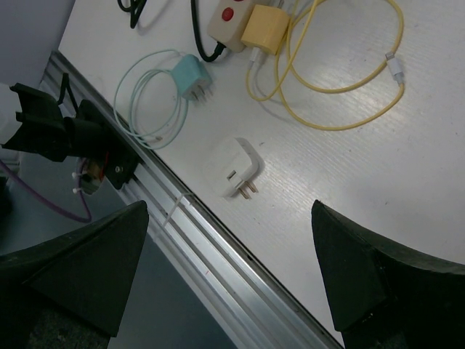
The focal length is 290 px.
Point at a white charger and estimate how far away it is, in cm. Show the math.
Location: (233, 163)
Opposite edges: (229, 196), (233, 138)
Apparent span = √((233 - 229)² + (196 - 138)²) = 58 px
True span ≈ 7.0 cm
Depth = focal length · true span / apparent span = 290 · 7.0 / 58 = 35.0 cm
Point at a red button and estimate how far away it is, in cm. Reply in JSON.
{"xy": [228, 12], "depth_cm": 33.4}
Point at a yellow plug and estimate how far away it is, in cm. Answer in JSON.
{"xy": [269, 22], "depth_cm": 30.9}
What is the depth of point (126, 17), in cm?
49.6
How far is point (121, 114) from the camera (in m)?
0.487
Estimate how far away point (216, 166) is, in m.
0.354
